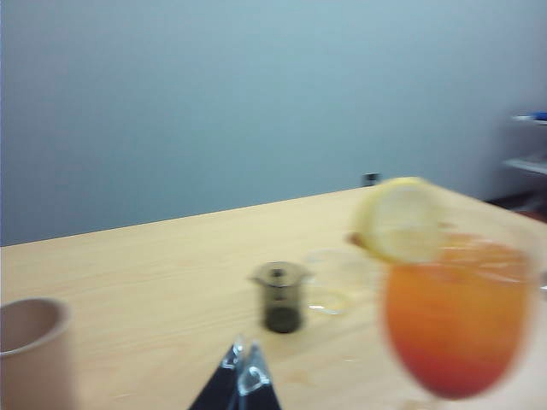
**Question:** Would moving the gripper 20 centimetres in its pointing direction leave it still before the lemon slice? Yes or no?
**Answer:** no

**Question:** left or right for the lemon slice
**Answer:** right

